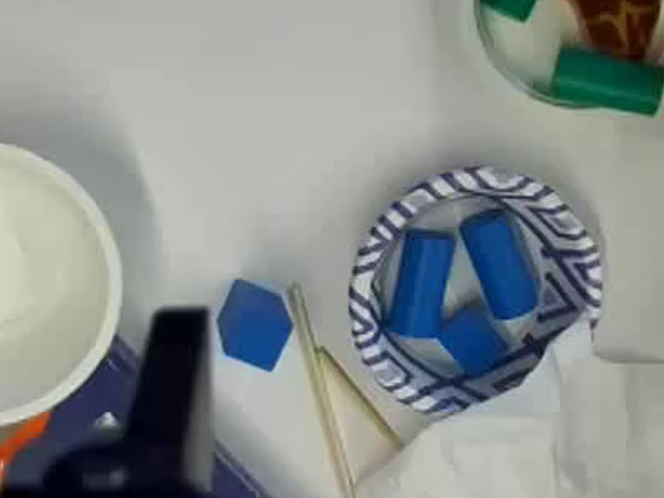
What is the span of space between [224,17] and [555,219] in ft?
0.738

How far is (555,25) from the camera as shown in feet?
2.322

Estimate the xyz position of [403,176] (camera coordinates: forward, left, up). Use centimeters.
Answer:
(71.9, -4.2, 4.3)

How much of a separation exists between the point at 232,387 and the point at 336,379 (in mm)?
64

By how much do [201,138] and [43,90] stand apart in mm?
92

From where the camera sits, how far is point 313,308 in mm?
729

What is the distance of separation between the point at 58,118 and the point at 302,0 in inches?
5.99

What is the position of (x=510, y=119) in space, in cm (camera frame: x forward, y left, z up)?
(72.1, -10.6, 7.7)

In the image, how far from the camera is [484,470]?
75.6 centimetres

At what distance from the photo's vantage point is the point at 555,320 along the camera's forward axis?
74.0 cm

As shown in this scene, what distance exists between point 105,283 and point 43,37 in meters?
0.142

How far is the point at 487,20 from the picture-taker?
2.294 ft

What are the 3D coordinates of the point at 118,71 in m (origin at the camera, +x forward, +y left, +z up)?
(0.675, 0.120, 0.099)

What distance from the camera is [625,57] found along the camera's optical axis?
71.4 centimetres

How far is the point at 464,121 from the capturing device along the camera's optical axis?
2.353 ft

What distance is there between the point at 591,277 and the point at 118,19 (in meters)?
0.315

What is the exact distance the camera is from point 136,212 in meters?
0.696

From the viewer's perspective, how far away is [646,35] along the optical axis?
70.8 centimetres
